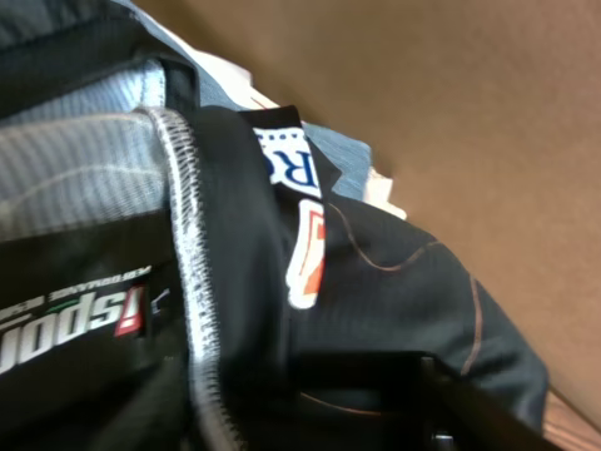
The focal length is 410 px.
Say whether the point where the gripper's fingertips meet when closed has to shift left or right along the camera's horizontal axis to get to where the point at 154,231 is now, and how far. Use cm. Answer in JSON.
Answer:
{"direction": "left", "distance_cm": 3.3}

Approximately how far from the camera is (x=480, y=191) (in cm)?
19.0

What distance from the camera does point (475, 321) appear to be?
10.3 cm

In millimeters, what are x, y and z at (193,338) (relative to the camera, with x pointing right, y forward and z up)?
(-23, 86, -24)

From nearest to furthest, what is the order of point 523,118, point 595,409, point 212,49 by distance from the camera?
point 523,118 < point 212,49 < point 595,409

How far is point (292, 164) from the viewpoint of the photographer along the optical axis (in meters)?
0.107

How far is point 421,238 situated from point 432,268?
0.038 feet

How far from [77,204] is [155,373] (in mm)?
42

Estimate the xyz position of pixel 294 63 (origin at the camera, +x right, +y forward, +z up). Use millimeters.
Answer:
(-3, 201, 80)

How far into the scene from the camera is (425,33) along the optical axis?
14.7cm

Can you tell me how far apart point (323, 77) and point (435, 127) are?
0.192 ft

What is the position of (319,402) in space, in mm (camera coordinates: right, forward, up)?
(4, 90, -39)

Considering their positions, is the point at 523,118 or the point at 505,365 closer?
the point at 505,365

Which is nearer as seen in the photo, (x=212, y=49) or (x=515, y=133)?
(x=515, y=133)

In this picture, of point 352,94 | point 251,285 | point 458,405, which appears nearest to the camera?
point 458,405

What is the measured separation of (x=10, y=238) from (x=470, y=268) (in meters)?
0.228

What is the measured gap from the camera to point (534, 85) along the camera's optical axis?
0.451 ft

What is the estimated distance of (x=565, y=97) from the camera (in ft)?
0.438

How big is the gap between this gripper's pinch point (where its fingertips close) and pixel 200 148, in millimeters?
57

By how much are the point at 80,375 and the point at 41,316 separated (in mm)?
15

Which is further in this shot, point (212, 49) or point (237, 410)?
point (212, 49)

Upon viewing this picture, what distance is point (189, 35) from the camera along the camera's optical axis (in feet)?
0.767

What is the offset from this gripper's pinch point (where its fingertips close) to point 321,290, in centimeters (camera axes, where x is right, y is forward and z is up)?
(0.6, 0.2, 1.9)

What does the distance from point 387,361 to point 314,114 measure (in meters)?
0.158

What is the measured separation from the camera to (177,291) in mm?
90

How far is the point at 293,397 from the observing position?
89 millimetres

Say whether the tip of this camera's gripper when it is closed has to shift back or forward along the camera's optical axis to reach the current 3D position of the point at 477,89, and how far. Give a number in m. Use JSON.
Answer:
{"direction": "forward", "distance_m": 0.056}
